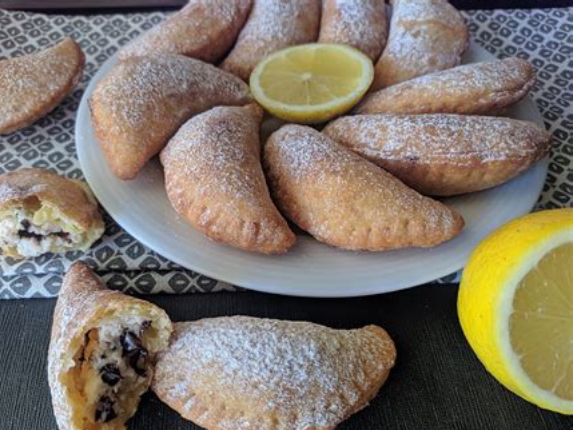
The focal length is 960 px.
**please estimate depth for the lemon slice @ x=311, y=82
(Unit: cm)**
52.2

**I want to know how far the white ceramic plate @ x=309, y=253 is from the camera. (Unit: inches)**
18.1

